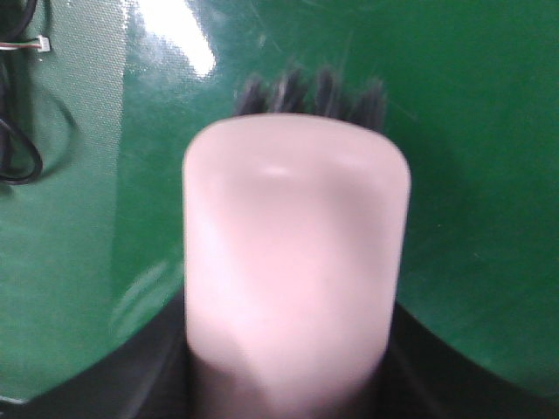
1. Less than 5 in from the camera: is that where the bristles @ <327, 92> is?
no
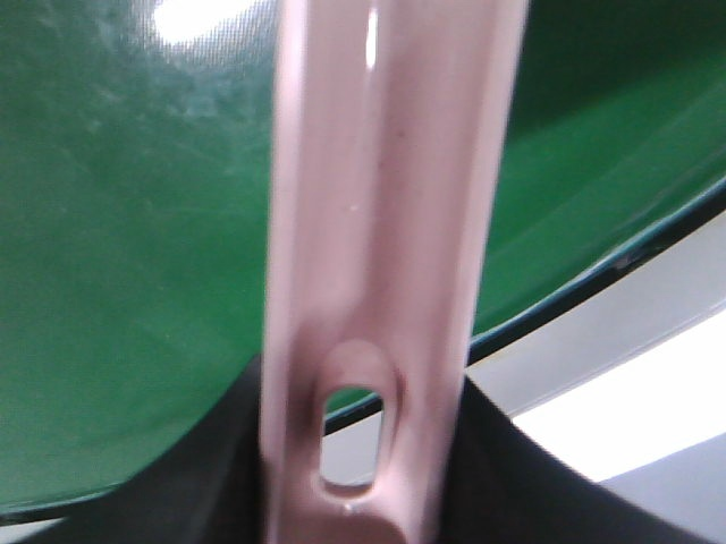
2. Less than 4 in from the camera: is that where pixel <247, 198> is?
no
